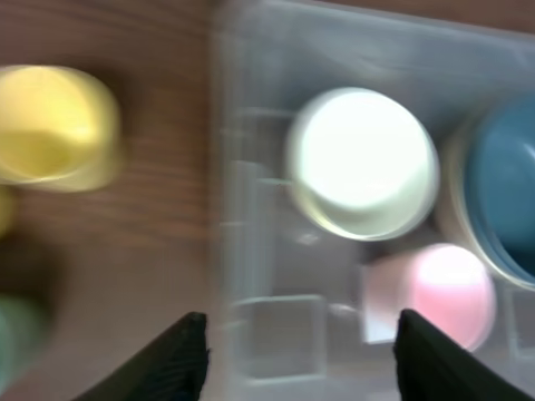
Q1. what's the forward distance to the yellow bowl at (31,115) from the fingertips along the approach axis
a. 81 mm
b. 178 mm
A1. b. 178 mm

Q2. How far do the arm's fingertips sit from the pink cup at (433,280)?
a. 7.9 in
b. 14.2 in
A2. a. 7.9 in

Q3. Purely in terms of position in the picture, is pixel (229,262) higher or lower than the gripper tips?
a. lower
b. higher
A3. b. higher

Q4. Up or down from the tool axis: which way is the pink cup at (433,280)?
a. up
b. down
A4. b. down

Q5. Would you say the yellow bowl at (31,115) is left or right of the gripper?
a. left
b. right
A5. a. left

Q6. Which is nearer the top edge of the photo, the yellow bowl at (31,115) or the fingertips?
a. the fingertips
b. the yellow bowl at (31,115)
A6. b. the yellow bowl at (31,115)

